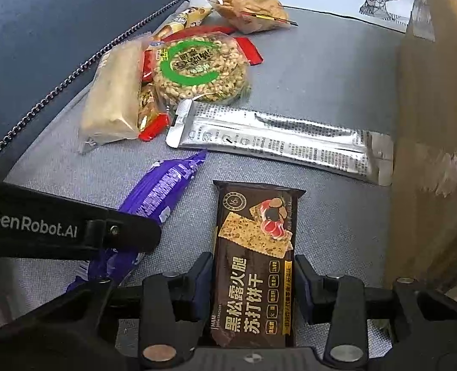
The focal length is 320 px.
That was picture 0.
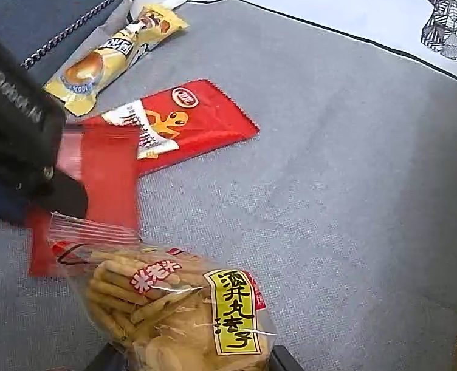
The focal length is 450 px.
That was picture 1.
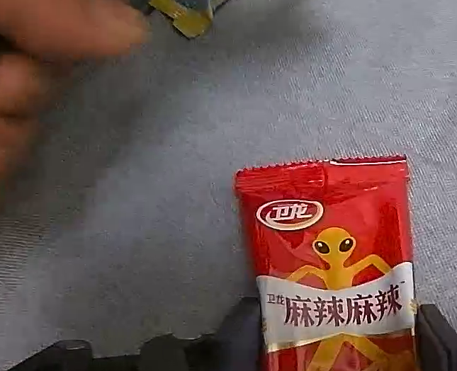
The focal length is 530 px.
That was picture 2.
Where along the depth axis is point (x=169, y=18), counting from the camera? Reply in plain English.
Somewhere near 10.8 inches.
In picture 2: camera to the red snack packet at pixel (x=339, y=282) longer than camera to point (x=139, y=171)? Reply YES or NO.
NO
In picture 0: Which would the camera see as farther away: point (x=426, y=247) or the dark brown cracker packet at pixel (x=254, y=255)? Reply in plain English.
That's the dark brown cracker packet at pixel (x=254, y=255).
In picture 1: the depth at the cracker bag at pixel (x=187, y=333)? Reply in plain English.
Estimated at 4.8 inches.
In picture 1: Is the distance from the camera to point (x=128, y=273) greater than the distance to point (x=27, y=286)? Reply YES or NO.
NO
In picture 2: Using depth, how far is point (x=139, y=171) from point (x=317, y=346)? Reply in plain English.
My estimate is 4.5 inches.
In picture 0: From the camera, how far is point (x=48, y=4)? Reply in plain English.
8.1 inches.
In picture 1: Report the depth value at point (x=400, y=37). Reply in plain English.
It's roughly 14.3 inches from the lens.
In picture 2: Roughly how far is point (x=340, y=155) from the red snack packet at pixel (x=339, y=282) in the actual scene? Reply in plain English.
It comes to 3.0 inches.
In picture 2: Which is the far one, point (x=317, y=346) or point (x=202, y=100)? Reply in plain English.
The farther one is point (x=202, y=100).
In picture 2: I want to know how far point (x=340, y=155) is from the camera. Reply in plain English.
That's 8.3 inches.
